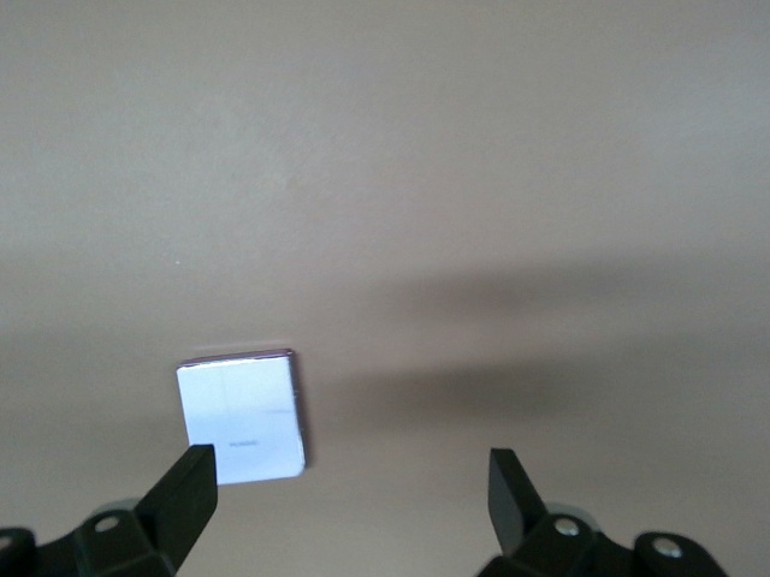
After going 20 cm forward, am I still short of the phone at [243, 415]?
(1) No (2) Yes
Answer:
1
lateral delta fingertips to the phone at [243, 415]
(1) 8 cm to the left (2) 8 cm to the right
Answer:
1
